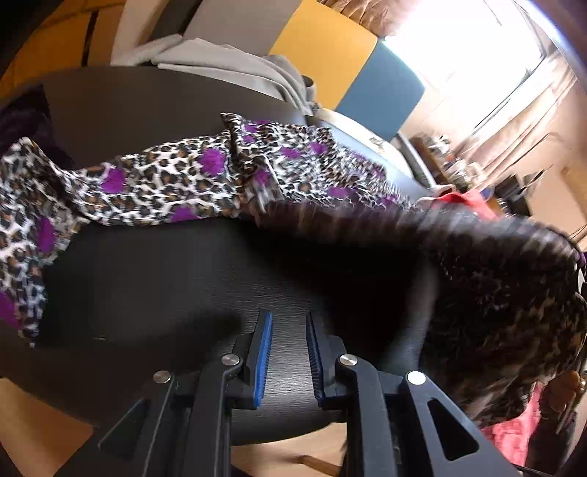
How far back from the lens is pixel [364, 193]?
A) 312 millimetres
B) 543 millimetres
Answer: A
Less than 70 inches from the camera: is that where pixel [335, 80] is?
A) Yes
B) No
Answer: A
